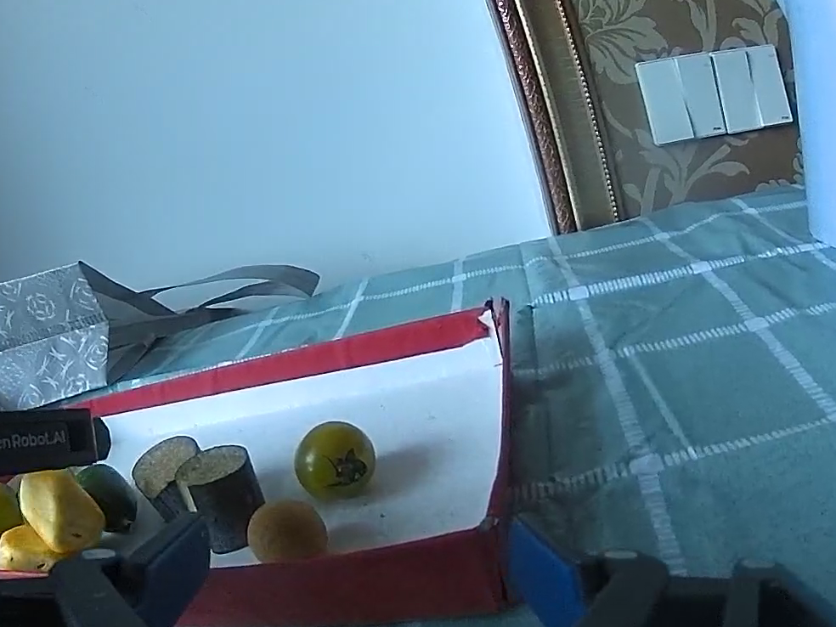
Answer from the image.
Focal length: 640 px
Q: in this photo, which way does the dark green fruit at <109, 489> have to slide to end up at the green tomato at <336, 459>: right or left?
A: right
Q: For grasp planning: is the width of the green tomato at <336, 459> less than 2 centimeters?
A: nope
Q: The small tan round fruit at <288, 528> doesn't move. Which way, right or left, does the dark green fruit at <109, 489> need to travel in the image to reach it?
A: right
